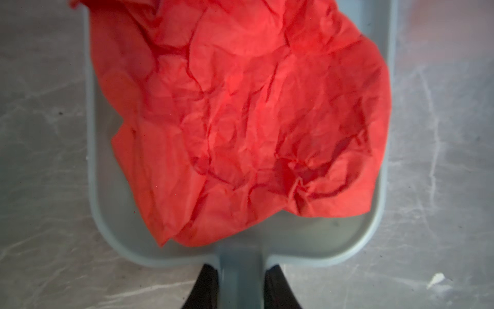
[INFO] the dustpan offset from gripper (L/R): Right: 0.002 meters
